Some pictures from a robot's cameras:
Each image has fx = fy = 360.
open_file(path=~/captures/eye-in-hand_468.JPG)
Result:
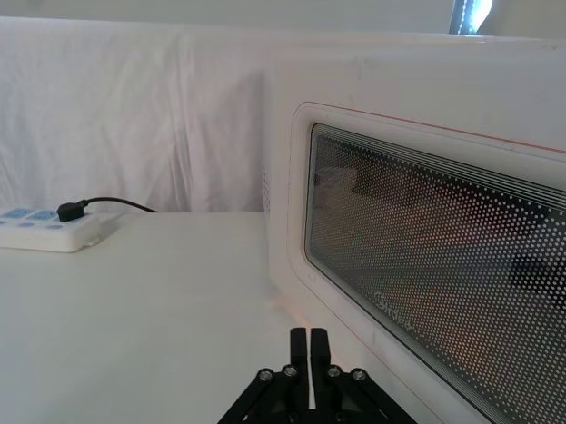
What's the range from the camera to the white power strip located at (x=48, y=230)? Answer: 47.3 centimeters
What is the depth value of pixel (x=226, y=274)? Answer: 43.6 centimeters
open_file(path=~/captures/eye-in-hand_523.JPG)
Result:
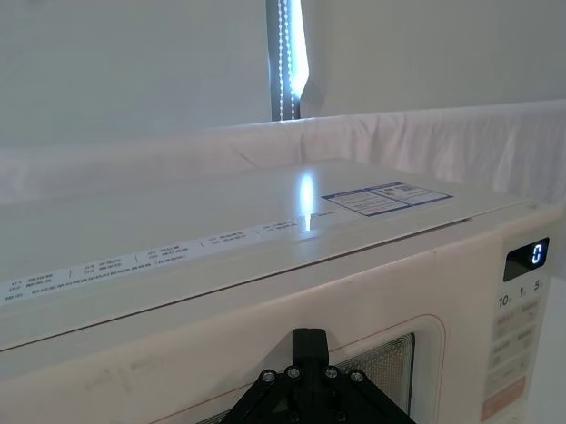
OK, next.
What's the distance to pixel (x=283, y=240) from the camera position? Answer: 22.9 centimeters
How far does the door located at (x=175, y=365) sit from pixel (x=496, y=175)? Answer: 79.8 centimeters
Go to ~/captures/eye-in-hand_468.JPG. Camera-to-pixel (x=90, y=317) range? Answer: 35.6 centimeters
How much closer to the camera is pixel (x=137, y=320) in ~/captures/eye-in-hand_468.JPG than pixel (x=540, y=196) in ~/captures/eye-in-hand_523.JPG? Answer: 51.1 centimeters
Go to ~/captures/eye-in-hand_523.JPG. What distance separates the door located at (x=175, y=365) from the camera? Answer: 15.9 centimeters
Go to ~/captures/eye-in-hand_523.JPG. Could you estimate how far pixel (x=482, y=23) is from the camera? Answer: 84.9 centimeters
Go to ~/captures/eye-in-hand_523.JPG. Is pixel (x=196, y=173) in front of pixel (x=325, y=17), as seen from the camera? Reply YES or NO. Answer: YES
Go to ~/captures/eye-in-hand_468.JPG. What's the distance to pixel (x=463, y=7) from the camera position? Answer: 81.9 centimeters
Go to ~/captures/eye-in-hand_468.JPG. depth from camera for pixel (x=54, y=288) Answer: 40.0 centimeters
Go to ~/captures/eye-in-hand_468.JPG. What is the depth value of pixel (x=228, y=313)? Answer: 36.8 centimeters
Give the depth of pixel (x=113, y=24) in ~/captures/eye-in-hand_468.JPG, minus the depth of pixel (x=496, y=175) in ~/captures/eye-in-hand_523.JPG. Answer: -17.9 centimeters
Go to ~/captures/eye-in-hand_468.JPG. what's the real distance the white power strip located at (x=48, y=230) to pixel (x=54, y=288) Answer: 10.9 centimeters
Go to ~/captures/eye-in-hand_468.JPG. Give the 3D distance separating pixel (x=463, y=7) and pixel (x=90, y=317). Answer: 95.9 centimeters
